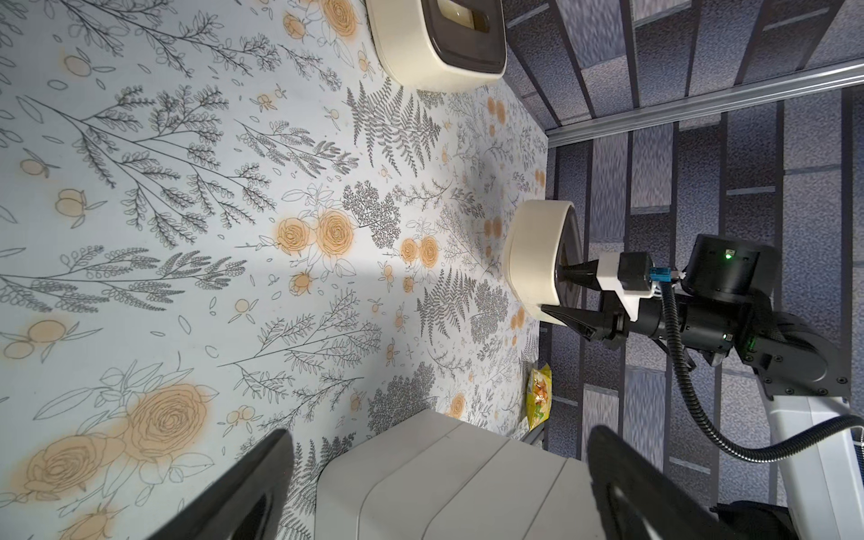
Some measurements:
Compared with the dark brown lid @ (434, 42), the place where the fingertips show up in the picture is lower.
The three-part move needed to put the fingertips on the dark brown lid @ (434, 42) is 0 cm left, 14 cm up and 29 cm forward.
